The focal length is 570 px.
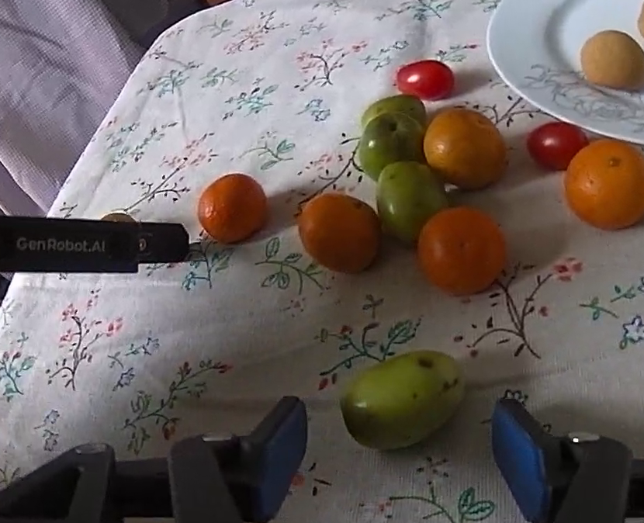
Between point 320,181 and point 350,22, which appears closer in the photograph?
point 320,181

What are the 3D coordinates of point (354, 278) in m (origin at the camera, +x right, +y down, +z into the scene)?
(0.013, 0.007, 0.227)

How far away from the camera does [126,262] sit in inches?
9.04

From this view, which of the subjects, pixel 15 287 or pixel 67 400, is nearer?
pixel 67 400

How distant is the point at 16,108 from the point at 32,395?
1.622ft

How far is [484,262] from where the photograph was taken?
0.19m

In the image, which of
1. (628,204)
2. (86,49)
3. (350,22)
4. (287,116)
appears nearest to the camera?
(628,204)

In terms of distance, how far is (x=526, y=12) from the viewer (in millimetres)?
286

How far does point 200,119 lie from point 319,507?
0.903ft

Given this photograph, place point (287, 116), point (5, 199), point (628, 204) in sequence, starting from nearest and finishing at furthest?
point (628, 204) → point (287, 116) → point (5, 199)

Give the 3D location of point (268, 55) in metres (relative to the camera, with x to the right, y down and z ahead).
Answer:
(-0.041, -0.147, 0.395)

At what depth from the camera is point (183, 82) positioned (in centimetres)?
42.4

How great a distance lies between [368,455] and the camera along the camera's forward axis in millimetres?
176

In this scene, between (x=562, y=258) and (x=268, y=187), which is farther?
(x=268, y=187)

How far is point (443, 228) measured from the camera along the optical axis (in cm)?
19.2

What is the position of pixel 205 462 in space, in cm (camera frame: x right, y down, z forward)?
(-1.9, 3.1, 8.6)

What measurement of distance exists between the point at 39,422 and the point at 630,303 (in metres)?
0.26

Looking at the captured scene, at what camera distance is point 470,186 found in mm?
223

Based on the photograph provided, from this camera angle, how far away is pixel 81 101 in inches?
25.12

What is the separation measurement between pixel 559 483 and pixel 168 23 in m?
0.67

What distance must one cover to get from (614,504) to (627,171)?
143 millimetres

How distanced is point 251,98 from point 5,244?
0.21 m

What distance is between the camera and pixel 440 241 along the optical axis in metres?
0.19
